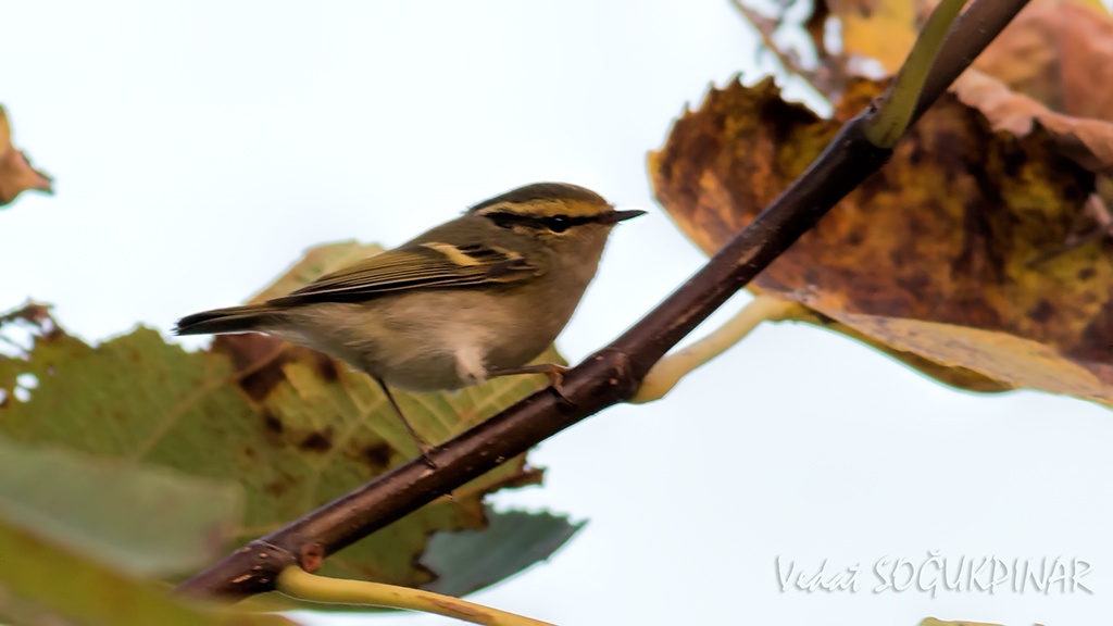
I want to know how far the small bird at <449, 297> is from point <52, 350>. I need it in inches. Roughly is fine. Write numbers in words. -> three inches
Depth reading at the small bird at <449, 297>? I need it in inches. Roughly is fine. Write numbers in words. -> twelve inches
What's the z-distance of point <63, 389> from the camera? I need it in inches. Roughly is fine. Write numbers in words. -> nine inches
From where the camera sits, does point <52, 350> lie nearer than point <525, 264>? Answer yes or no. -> yes
